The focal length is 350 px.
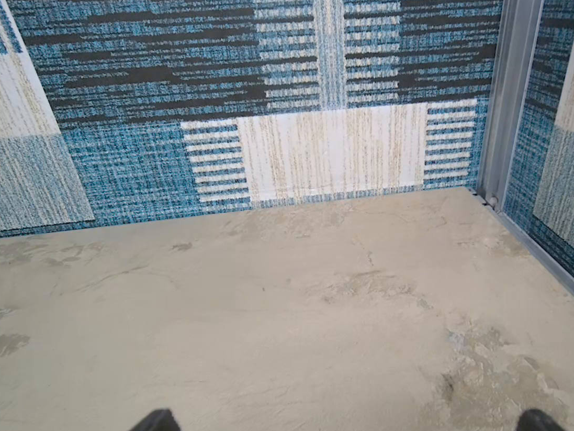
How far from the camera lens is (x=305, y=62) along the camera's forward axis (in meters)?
0.446

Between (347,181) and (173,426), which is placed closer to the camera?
(173,426)

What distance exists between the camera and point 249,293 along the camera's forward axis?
0.341 metres

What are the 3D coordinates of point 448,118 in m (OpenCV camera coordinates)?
(0.226, -0.126, 0.464)

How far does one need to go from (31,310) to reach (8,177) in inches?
8.94

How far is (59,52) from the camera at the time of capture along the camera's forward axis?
45.5 cm

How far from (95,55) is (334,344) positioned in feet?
1.331

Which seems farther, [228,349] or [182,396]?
[228,349]

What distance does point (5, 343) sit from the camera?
0.335m

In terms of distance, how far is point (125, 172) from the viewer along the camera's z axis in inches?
20.05

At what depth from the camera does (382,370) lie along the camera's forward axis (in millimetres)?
245

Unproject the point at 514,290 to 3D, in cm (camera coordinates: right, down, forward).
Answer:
(20.8, 6.4, 28.9)

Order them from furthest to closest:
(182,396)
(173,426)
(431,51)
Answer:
(431,51) > (182,396) > (173,426)

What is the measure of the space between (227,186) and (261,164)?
0.056 m

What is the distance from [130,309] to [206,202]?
0.205 metres

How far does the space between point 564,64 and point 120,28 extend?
492mm

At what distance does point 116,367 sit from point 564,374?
33.1 cm

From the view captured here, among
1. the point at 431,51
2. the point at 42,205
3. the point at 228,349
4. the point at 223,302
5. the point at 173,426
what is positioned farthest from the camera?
the point at 42,205

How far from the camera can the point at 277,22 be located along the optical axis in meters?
0.430

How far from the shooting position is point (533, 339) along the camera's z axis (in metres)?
0.242

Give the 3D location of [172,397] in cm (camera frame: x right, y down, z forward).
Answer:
(-7.7, 12.0, 25.9)

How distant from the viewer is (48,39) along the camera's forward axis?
449 millimetres
